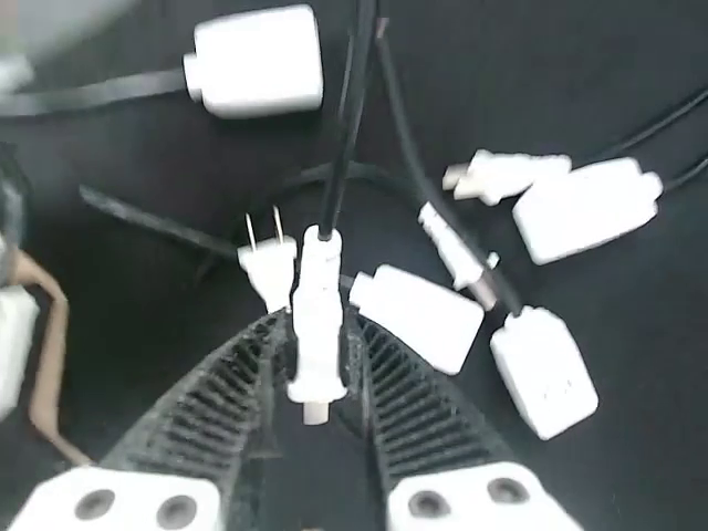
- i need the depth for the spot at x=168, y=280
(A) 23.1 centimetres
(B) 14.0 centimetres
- (A)
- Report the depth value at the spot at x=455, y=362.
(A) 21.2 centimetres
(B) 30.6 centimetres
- (A)
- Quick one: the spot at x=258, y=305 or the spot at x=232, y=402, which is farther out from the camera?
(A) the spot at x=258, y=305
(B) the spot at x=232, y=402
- (A)
